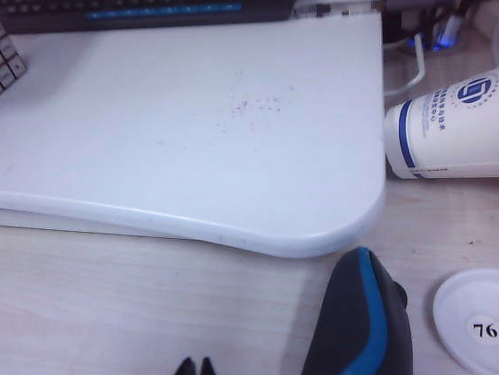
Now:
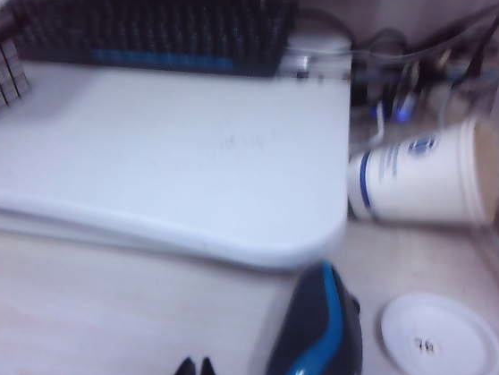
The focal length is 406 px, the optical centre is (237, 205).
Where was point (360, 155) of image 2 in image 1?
[398, 105]
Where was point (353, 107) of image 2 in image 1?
[386, 44]
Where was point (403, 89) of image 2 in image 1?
[444, 13]
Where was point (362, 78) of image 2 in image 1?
[395, 6]
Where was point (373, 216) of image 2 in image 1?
[417, 176]
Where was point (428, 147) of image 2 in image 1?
[483, 93]
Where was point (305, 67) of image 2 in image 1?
[325, 0]
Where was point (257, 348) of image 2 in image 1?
[291, 345]
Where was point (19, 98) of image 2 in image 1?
[16, 80]
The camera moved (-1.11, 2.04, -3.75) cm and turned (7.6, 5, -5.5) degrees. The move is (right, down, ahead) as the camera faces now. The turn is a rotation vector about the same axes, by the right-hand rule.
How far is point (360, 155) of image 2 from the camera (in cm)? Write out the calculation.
In image 1: (398, 105)
Lens distortion: small
Corrected for the turn = (398, 105) rotated by (-7.6, -5, 5.5) degrees = (361, 176)
Shift in y = 176 − 155 = 21 px
Pixels from centre = 176 − 205 = -29 px
Depth = (focal length × move down − pixels from centre × move ahead) / shift = (406 × 2.04 − (-29) × (-3.75)) / 21 = (828.24 − 108.75) / 21 = 719.49 / 21 = 34.3 cm
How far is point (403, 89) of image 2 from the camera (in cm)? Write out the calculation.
In image 1: (444, 13)
Lens distortion: small
Corrected for the turn = (444, 13) rotated by (-7.6, -5, 5.5) degrees = (406, 98)
Shift in y = 98 − 89 = 9 px, too small to triangulate
Depth by eye ≈ 48.2 cm
